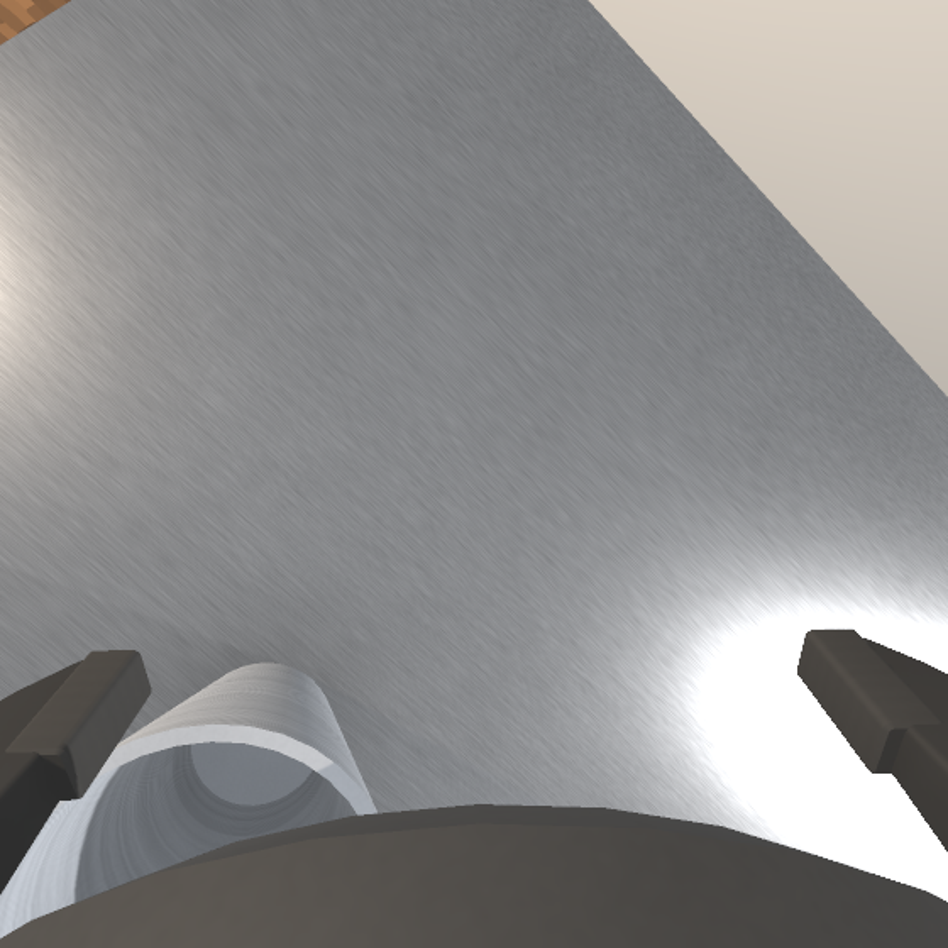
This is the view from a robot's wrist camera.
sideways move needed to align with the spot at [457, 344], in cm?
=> left 0.4
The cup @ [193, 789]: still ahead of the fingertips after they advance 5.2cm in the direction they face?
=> yes
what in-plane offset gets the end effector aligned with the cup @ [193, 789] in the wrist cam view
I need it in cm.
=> left 8.9, then down 11.0
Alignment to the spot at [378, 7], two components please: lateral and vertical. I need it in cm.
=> left 3.6, then up 14.1
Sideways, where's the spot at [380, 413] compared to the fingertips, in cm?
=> left 3.4
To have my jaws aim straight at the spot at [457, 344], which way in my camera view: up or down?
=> up
